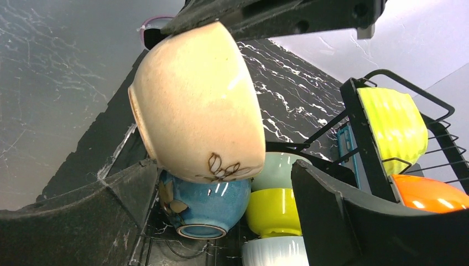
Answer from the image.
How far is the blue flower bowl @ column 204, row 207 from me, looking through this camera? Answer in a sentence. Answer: The depth is 10.4 inches.
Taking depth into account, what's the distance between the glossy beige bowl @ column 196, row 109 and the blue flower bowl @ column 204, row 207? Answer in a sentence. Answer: My estimate is 6.7 inches.
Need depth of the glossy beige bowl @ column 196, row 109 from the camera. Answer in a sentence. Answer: The depth is 4.9 inches.
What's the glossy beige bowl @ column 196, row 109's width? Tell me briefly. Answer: Around 2.7 inches, I'd say.
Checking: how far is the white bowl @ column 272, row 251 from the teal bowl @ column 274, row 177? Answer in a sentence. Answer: They're about 4.2 inches apart.
